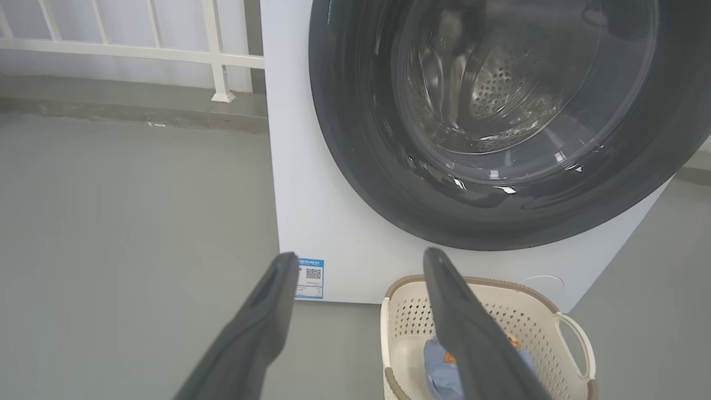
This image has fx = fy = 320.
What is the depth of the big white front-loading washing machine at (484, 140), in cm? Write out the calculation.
True size ~ 53.7 cm
Edges: (271, 140), (702, 140)
Size in pixels = 702 - 271 = 431 px
Depth = focal length * true size / size in pixels = 320 * 53.7 / 431 = 39.9 cm
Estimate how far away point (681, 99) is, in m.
0.360
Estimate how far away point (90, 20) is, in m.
1.037
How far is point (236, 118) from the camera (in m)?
1.156
